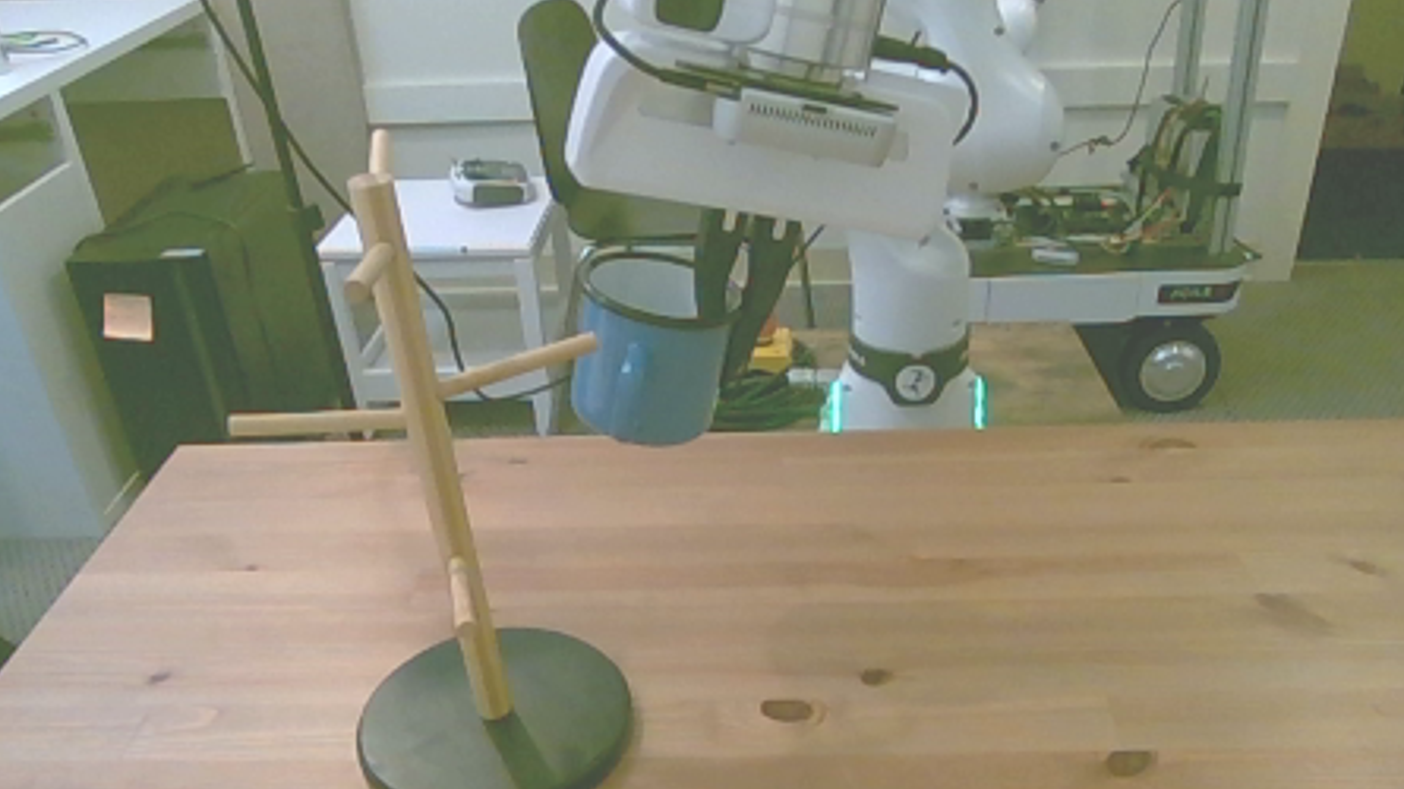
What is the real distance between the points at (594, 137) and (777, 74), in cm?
9.3
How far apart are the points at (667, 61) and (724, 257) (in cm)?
10.6
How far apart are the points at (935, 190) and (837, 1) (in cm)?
11.9
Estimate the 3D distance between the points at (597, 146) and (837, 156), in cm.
12.3
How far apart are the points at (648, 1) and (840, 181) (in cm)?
13.4
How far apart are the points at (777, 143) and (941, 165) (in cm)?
9.0
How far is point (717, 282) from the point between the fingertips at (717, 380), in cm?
6.1
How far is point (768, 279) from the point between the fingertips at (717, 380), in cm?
6.6
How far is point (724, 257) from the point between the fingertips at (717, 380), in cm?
7.5
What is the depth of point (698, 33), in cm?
56.6
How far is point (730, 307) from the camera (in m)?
0.66
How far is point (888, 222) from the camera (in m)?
0.65
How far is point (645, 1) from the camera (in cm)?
55.7
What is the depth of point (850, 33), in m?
0.57
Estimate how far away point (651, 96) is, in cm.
59.3
